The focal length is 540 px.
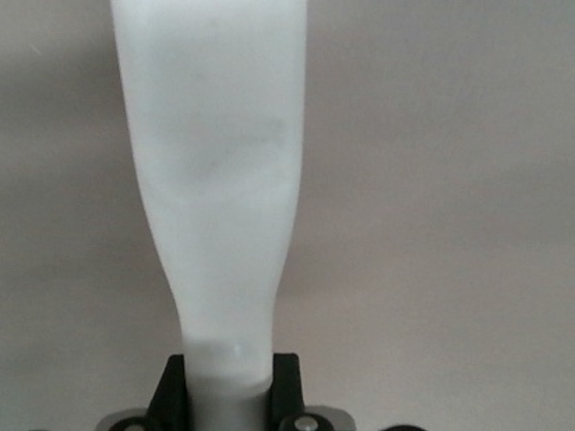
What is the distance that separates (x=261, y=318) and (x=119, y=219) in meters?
0.117

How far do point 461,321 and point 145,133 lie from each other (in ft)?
0.670

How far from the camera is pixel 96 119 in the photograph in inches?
8.78

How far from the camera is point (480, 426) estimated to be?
0.311m

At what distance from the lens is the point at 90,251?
0.816 feet

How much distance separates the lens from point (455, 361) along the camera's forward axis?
0.291 metres

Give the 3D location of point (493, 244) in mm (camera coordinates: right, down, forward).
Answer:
(99, 14, 263)

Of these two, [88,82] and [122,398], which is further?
[122,398]

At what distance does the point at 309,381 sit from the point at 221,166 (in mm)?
184

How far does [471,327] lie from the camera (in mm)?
282

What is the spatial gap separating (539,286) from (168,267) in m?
0.203

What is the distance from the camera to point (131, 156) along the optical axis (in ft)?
0.756

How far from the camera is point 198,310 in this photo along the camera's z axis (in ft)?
0.485

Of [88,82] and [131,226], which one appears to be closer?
[88,82]

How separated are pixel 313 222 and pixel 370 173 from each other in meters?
0.034

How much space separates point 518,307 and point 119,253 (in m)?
0.199

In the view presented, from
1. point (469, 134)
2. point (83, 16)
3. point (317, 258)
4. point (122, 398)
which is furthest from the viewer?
point (122, 398)

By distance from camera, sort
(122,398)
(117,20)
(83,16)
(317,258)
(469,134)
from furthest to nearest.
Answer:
(122,398) → (317,258) → (469,134) → (83,16) → (117,20)

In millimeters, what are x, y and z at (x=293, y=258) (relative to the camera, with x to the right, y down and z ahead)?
(3, 20, 258)

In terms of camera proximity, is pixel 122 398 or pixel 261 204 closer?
pixel 261 204

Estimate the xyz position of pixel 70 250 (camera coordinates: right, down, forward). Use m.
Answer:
(-0.101, 0.016, 0.248)

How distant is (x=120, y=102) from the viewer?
0.221 metres

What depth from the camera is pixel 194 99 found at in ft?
0.429
